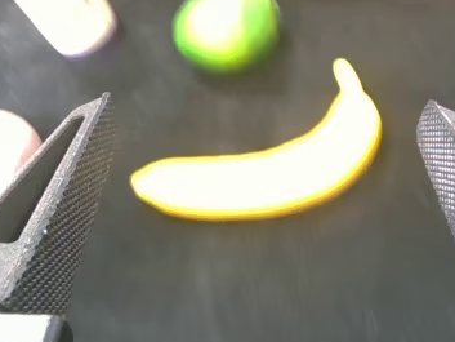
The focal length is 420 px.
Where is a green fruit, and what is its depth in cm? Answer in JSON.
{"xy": [226, 27], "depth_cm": 30.5}
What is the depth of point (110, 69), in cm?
37.2
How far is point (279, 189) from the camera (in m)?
0.274
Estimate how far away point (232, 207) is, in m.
0.279
